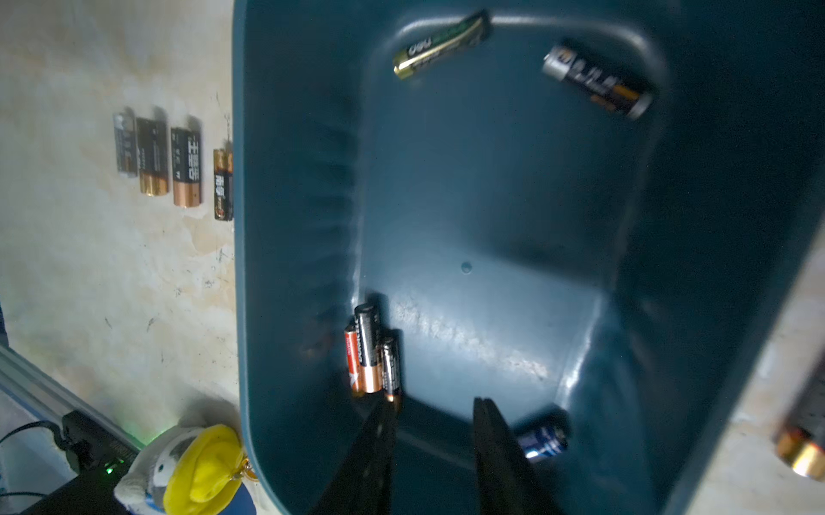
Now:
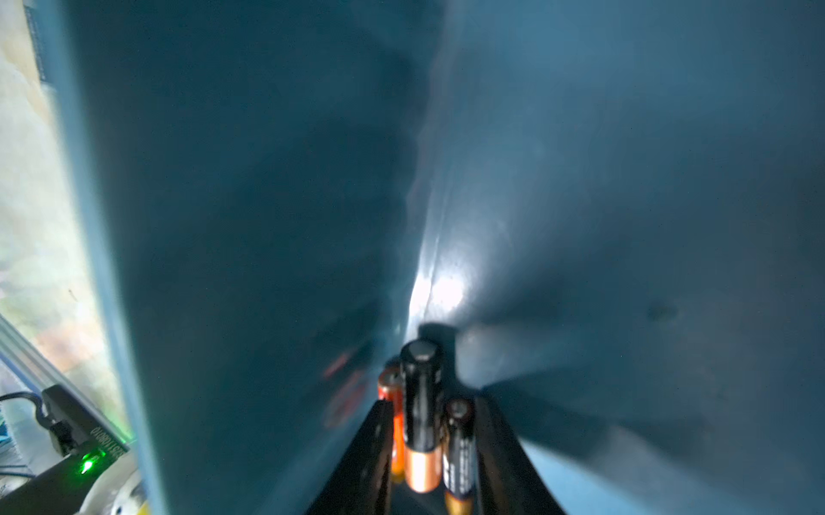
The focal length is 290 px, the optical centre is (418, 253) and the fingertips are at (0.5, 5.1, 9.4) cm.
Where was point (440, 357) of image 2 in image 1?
[376, 309]
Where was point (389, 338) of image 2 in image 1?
[347, 305]
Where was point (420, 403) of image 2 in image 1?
[367, 334]
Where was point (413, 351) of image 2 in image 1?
[360, 307]
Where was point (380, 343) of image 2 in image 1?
[341, 307]
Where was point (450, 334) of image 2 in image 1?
[378, 297]
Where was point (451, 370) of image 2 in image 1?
[383, 318]
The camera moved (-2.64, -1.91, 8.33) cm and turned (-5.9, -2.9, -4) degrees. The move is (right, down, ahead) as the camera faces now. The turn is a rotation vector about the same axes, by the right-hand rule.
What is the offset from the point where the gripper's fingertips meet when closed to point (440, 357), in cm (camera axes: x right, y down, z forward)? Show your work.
Same point in image 1: (376, 309)
Lens distortion: small
With the camera's turn undone = (376, 309) rotated by (5.9, 2.9, 4) degrees = (389, 276)
Shift in y = 276 − 357 = -81 px
Pixels from centre = 276 − 253 = 23 px
Depth = (focal length × move down − pixels from centre × move ahead) / shift = (290 × (-1.91) − 23 × 8.33) / (-81) = (-553.9 − 191.59) / (-81) = -745.49 / (-81) = 9.2 cm
Right of the camera ≈ 0.7 cm
Down from the camera ≈ 3.1 cm
Offset = (right, down, depth) − fingertips = (0.7, 3.1, 9.2) − (0.5, 5.1, 9.4) = (0.2, -2.0, -0.2) cm
Is that point where the fingertips would close? no
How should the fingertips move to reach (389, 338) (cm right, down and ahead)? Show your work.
Same point in image 1: (347, 305)
Lens distortion: small
With the camera's turn undone = (347, 305) rotated by (5.9, 2.9, 4) degrees = (361, 270)
Shift in y = 270 − 338 = -68 px
Pixels from centre = 270 − 253 = 17 px
Depth = (focal length × move down − pixels from centre × move ahead) / shift = (290 × (-1.91) − 17 × 8.33) / (-68) = (-553.9 − 141.61) / (-68) = -695.51 / (-68) = 10.2 cm
Right of the camera ≈ -1.0 cm
Down from the camera ≈ 2.8 cm
Offset = (right, down, depth) − fingertips = (-1.0, 2.8, 10.2) − (0.5, 5.1, 9.4) = (-1.5, -2.3, 0.8) cm
Is that point where the fingertips would close? no
